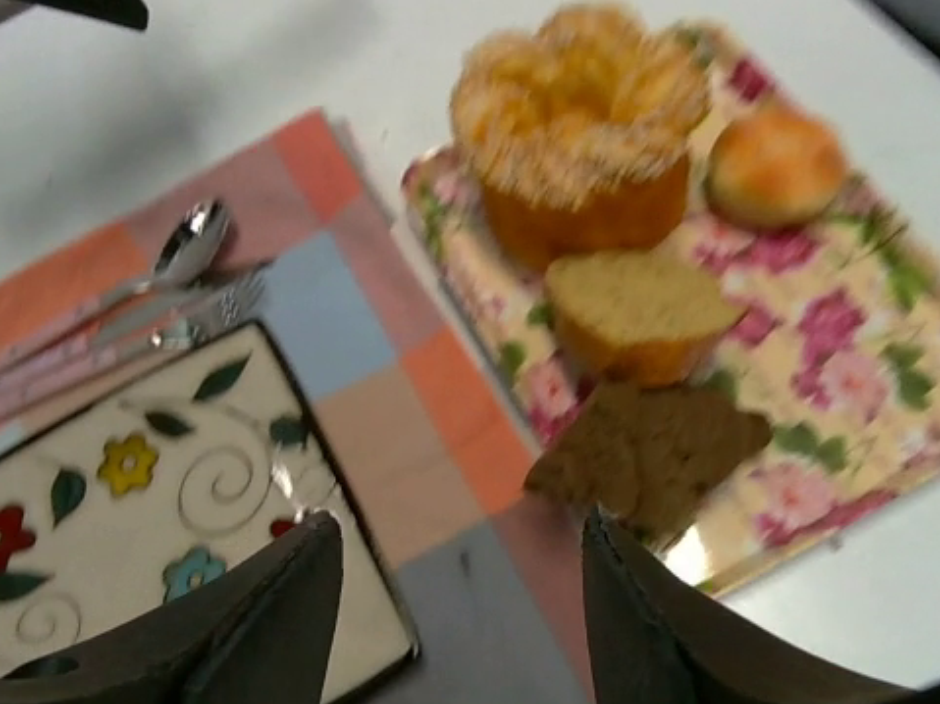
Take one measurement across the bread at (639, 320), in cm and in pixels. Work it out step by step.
Real size ≈ 8.0 cm
Opposite edges: (554, 320), (736, 320)
Size in pixels = 736 − 554 = 182 px
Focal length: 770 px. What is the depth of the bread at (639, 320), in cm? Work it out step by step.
Distance from the camera = focal length × real size ÷ size in pixels = 770 × 8.0 ÷ 182 = 33.8 cm
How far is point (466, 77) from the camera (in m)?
0.375
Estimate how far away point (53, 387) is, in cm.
43.9
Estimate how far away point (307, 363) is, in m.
0.421
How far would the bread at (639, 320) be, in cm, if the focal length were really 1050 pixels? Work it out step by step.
Distance from the camera = focal length × real size ÷ size in pixels = 1050 × 8.0 ÷ 182 = 46.2 cm
